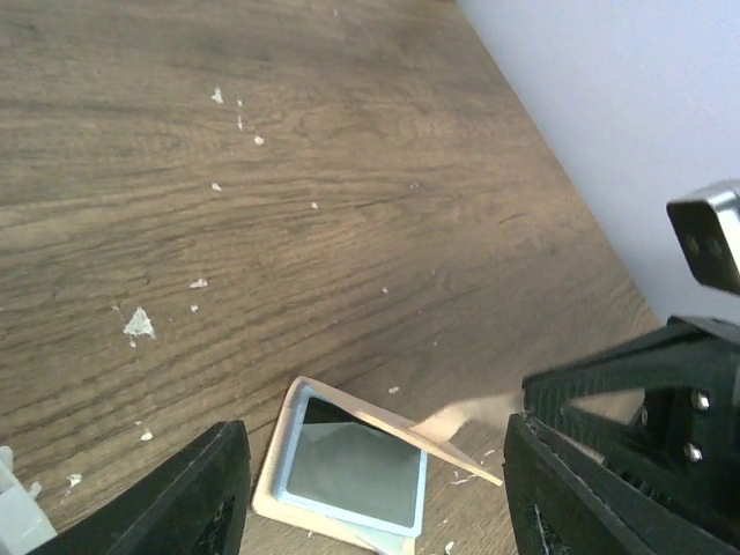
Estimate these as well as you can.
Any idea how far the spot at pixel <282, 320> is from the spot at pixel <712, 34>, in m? 0.634 m
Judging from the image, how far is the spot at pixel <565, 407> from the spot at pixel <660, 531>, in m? 0.154 m
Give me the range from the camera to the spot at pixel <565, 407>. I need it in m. 0.196 m
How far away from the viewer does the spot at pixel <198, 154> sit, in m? 0.312 m
